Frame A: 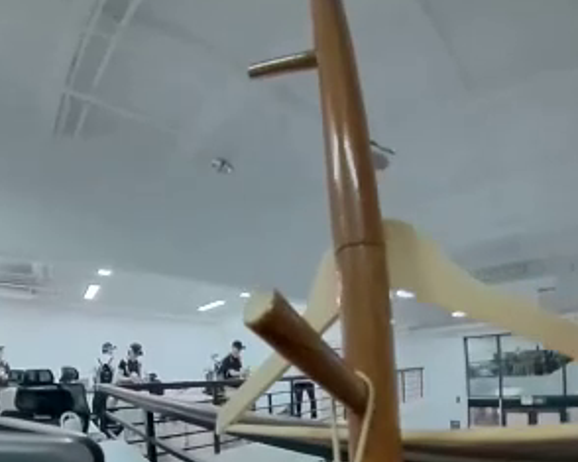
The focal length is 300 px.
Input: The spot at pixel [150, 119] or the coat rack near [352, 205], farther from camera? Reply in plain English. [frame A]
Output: Of the spot at pixel [150, 119] and the coat rack near [352, 205], the one farther from the camera is the spot at pixel [150, 119].
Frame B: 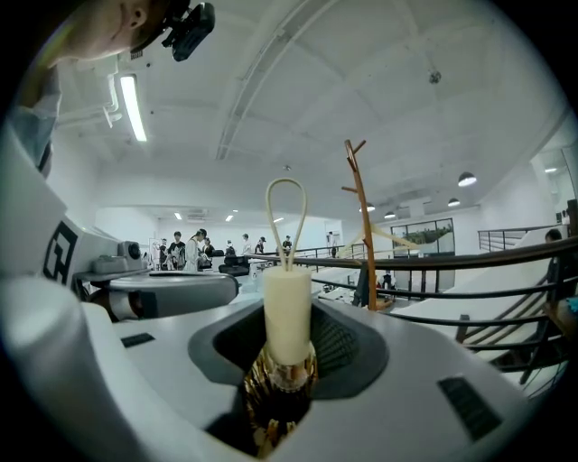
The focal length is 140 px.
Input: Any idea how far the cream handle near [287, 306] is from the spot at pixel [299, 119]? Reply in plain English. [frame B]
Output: The distance from the cream handle near [287, 306] to the spot at pixel [299, 119] is 3.09 metres.
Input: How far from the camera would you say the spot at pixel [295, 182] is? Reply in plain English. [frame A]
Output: The distance from the camera to the spot at pixel [295, 182] comes out to 3.66 metres.
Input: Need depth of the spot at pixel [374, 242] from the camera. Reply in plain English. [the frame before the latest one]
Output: Relative to the camera, the spot at pixel [374, 242] sits at a depth of 0.17 metres.
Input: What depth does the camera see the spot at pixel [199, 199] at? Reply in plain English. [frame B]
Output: The spot at pixel [199, 199] has a depth from the camera of 2.89 metres.
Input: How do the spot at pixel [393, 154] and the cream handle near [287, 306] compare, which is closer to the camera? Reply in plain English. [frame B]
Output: Checking the spot at pixel [393, 154] against the cream handle near [287, 306], the one with less depth is the cream handle near [287, 306].
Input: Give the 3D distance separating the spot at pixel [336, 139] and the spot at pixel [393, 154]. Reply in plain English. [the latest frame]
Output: The distance from the spot at pixel [336, 139] to the spot at pixel [393, 154] is 1.79 metres.
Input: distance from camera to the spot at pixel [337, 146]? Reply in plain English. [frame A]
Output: Seen from the camera, the spot at pixel [337, 146] lies at a depth of 0.20 metres.
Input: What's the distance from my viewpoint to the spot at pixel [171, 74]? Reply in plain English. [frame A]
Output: The distance between the lens and the spot at pixel [171, 74] is 2.50 metres.
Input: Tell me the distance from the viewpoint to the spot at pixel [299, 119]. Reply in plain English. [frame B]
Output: As far as I can tell, the spot at pixel [299, 119] is 2.22 metres from the camera.
